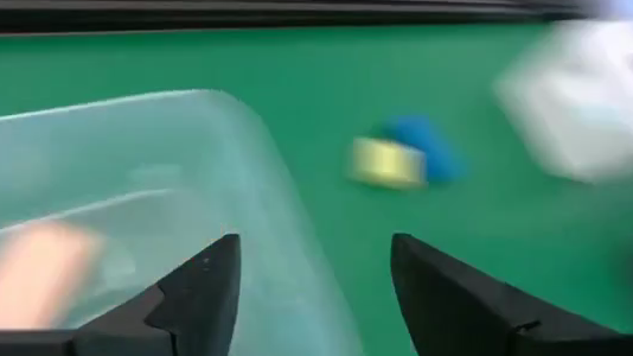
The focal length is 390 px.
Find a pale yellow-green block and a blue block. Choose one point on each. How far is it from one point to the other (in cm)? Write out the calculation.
Pale yellow-green block: pixel (389, 164), depth ≈ 28.6 cm
Blue block: pixel (413, 131), depth ≈ 31.2 cm
Difference across the image ≈ 3.9 cm
Depth difference = 31.2 − 28.6 = 2.6 cm
Straight-line distance = √(difference across the image² + depth difference²) = √(3.9² + 2.6²) = 4.7 cm
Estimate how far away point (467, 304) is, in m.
0.07
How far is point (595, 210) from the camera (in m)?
0.40
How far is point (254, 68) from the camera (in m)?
0.29
